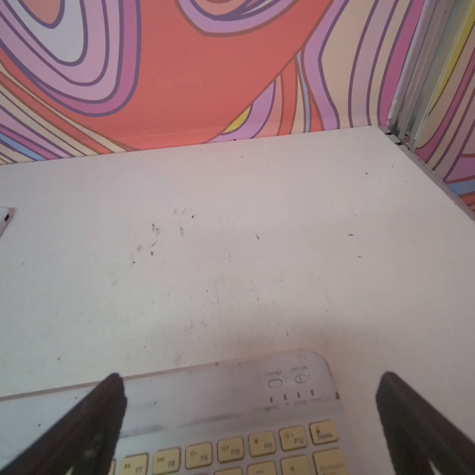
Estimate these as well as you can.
### Compute the displacement from the fingertips to the yellow keypad at (261,441) in the end-effector frame.
I'd say 1 centimetre right, 7 centimetres down and 2 centimetres forward.

### From the end effector's own viewpoint, up or down to point at the yellow-keyed keypad at (229,446)?
Needs to go down.

### The yellow-keyed keypad at (229,446) is on the left or the right of the end effector?
Left, that's it.

### What's the approach-axis offset to the yellow-keyed keypad at (229,446) from the fingertips?
2 centimetres in the pointing direction.

